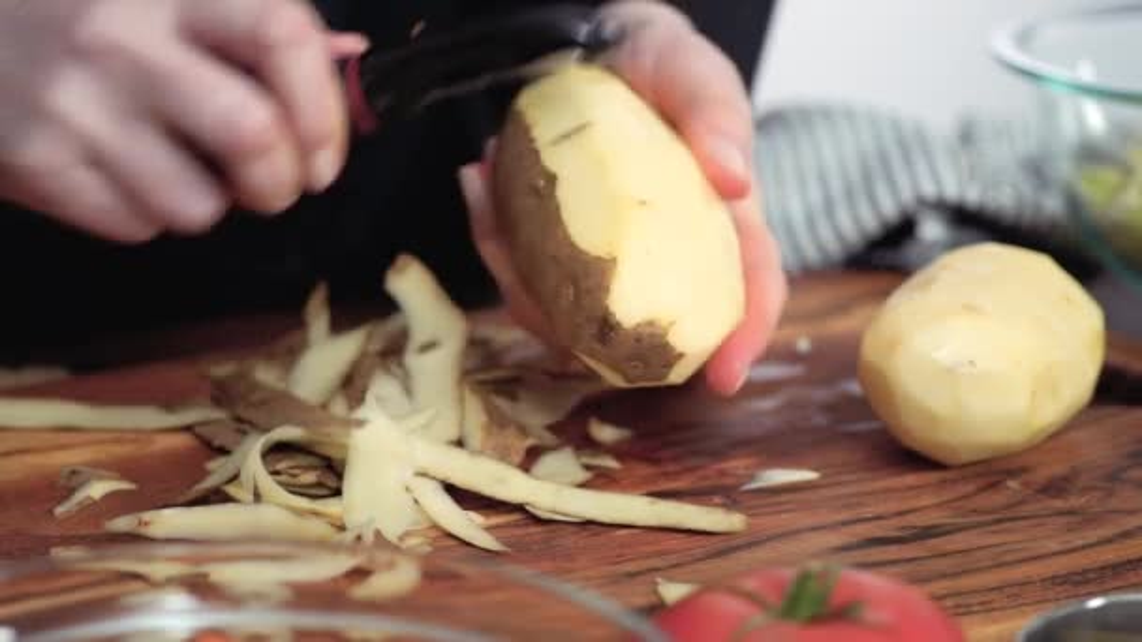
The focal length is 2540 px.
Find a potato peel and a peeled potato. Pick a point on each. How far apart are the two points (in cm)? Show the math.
Potato peel: at (558, 496), depth ≈ 81.0 cm
Peeled potato: at (617, 229), depth ≈ 80.8 cm
Offset in the image plane ≈ 8.7 cm
Depth offset = 81.0 - 80.8 = 0.2 cm
Total distance = √(offset in the image plane² + depth offset²) = √(8.7² + 0.2²) = 8.7 cm
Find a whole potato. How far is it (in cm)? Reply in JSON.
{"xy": [983, 353], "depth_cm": 84.3}
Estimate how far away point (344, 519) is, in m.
0.801
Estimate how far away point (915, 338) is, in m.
0.851
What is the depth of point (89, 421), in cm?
88.9
